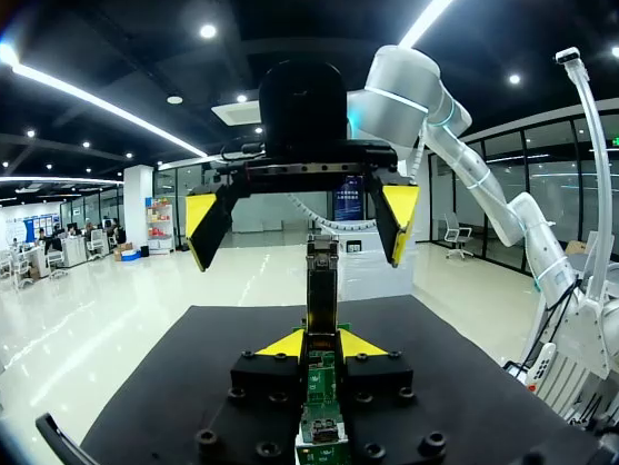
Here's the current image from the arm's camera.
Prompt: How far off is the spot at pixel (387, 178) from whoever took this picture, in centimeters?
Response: From where the picture was taken, the spot at pixel (387, 178) is about 14.5 cm away.

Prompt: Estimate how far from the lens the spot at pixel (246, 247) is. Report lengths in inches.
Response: Looking through the camera, the spot at pixel (246, 247) is about 213.8 in away.

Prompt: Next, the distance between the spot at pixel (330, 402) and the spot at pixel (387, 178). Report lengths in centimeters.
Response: A string stretched from the spot at pixel (330, 402) to the spot at pixel (387, 178) would measure 19.0 cm.

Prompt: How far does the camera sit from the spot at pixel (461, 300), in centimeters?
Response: Relative to the camera, the spot at pixel (461, 300) sits at a depth of 219.0 cm.

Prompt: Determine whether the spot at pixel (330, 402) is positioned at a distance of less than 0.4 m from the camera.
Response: Yep

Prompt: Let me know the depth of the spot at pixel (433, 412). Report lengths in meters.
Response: The camera sees the spot at pixel (433, 412) at a depth of 0.221 m.

